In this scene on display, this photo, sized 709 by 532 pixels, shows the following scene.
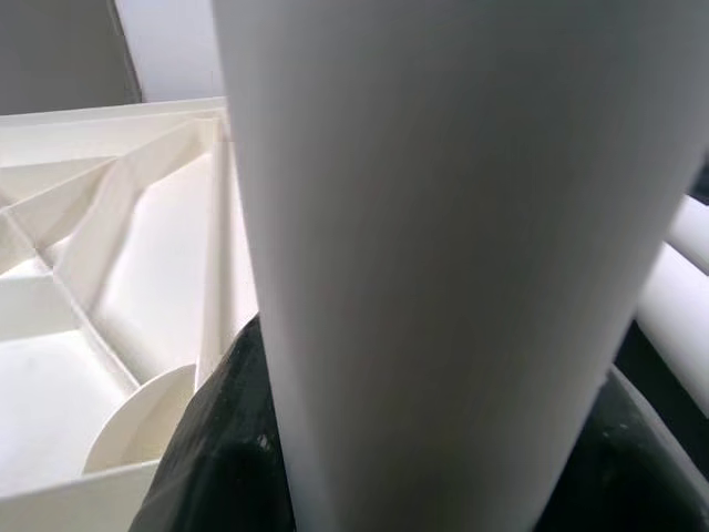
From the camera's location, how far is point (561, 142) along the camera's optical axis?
0.045 meters

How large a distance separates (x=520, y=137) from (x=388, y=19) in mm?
17

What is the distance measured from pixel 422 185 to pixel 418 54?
0.50 inches

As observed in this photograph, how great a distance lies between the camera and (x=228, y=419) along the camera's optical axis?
59mm

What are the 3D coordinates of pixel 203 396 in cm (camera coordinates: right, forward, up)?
(-2.1, 6.3, -1.9)

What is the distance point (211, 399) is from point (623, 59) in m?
0.062

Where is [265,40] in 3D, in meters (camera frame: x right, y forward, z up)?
(-0.009, 0.046, 0.022)

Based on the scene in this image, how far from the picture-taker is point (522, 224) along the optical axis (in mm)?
49

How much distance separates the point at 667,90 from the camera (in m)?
0.043

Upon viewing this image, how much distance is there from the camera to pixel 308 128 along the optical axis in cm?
4.8

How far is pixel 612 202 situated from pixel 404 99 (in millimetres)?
25

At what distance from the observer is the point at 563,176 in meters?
0.047

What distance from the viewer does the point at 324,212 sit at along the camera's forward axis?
5.2 cm

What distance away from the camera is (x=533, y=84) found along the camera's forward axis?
0.043 m

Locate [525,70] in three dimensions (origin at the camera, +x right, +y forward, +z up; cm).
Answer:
(1.6, 4.3, 1.8)

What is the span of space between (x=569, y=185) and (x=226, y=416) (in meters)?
0.050

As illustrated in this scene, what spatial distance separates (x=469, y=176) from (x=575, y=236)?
1.5 cm

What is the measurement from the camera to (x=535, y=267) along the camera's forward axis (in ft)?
0.169
